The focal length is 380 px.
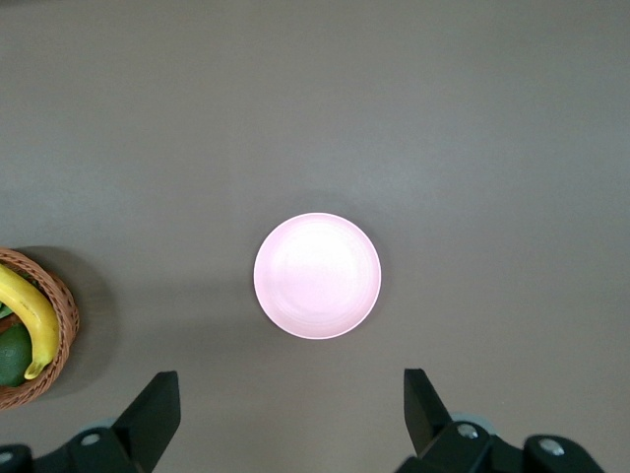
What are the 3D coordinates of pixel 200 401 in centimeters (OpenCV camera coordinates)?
(-19.3, 27.0, 62.5)

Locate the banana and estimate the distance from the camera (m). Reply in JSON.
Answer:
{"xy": [29, 315], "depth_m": 0.552}

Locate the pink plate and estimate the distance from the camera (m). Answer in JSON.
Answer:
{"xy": [317, 277], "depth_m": 0.606}

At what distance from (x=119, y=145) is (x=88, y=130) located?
56 mm

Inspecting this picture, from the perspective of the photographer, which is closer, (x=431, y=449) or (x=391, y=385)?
(x=431, y=449)

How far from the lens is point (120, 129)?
603 millimetres

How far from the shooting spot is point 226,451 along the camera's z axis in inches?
24.80

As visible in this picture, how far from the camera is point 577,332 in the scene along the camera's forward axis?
2.030 ft

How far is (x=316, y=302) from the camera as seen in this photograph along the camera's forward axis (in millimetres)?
609

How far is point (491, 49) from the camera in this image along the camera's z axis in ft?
1.96

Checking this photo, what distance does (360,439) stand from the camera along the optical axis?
0.63 meters

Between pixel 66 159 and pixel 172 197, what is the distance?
0.598 feet

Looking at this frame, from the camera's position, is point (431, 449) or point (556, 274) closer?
point (431, 449)

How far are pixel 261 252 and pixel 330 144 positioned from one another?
20.2 centimetres

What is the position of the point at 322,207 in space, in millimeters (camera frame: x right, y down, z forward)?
(8, -49, 609)

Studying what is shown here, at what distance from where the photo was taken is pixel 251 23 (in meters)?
0.60

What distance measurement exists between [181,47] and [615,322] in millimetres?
829

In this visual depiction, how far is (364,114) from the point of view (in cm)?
60.2
